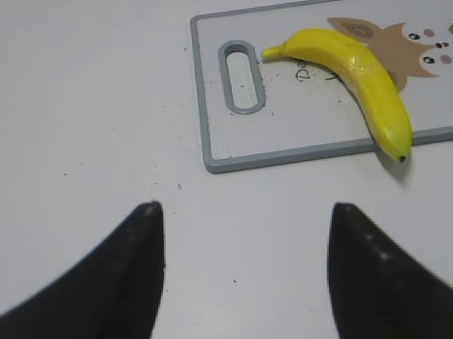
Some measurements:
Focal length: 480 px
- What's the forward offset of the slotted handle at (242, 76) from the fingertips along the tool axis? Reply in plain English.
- 15.2 in from the fingertips.
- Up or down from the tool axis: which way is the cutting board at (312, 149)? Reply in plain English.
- In the gripper's frame, the vertical direction toward the cutting board at (312, 149) is down.
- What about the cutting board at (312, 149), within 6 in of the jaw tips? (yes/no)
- no
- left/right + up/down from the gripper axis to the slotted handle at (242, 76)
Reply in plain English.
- The gripper should go 0.1 in to the right and 2.9 in down.
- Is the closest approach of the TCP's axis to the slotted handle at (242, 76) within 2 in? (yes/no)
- no
